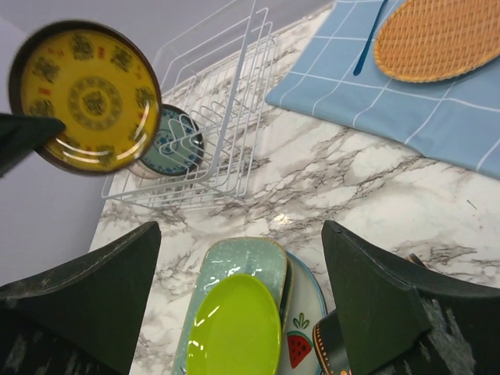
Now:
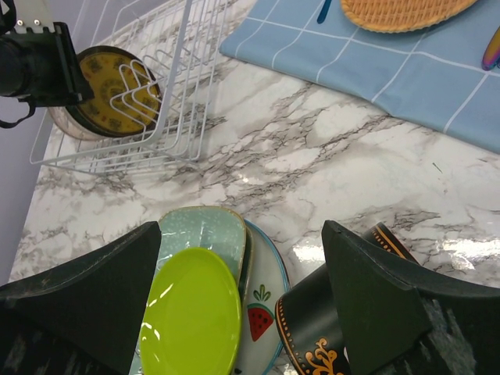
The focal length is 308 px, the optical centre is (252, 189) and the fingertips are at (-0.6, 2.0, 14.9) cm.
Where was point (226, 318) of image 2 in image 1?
[266, 340]
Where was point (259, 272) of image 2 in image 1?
[299, 301]
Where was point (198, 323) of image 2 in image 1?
[241, 344]
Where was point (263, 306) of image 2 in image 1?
[302, 334]
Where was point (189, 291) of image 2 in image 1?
[233, 314]
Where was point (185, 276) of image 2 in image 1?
[230, 299]
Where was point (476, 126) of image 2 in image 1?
out of view
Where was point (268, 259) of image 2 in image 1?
[307, 289]
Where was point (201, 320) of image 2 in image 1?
[244, 341]
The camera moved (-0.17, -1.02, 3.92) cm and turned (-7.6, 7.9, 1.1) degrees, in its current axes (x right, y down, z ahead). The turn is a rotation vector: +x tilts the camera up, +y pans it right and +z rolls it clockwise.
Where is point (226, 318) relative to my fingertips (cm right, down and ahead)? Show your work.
Same point in image 1: (266, 340)
Lens distortion: small
Corrected for the turn = (266, 340) rotated by (7.6, -7.9, -1.1) degrees = (226, 293)
Disparity in y = 293 − 318 = -25 px
Pixels from centre = 293 − 189 = 104 px
Depth = (focal length × move down − pixels from centre × move ahead) ÷ disparity = (308 × (-1.02) − 104 × 3.92) ÷ (-25) = (-314.16 − 407.68) ÷ (-25) = -721.84 ÷ (-25) = 28.9 cm
Right of the camera ≈ -2.5 cm
Down from the camera ≈ 12.3 cm
From the fingertips = (right, down, depth) − fingertips = (-2.5, 12.3, 28.9) − (-0.6, 2.0, 14.9) = (-1.9, 10.3, 14.0) cm
Would the fingertips close on that exact spot? no
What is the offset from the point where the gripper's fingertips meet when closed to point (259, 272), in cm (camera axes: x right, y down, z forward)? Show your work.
Same point in image 1: (299, 301)
Lens distortion: small
Corrected for the turn = (299, 301) rotated by (7.6, -7.9, -1.1) degrees = (257, 255)
Disparity in y = 255 − 272 = -17 px
Pixels from centre = 255 − 189 = 66 px
Depth = (focal length × move down − pixels from centre × move ahead) ÷ disparity = (308 × (-1.02) − 66 × 3.92) ÷ (-17) = (-314.16 − 258.72) ÷ (-17) = -572.88 ÷ (-17) = 33.7 cm
Right of the camera = (x − centre x) × depth ÷ focal length = (259 − 252) × 33.7 ÷ 308 = 0.8 cm
Down from the camera = (y − centre y) × depth ÷ focal length = (272 − 189) × 33.7 ÷ 308 = 9.1 cm
From the fingertips = (right, down, depth) − fingertips = (0.8, 9.1, 33.7) − (-0.6, 2.0, 14.9) = (1.4, 7.1, 18.8) cm
Would the fingertips close on that exact spot? no
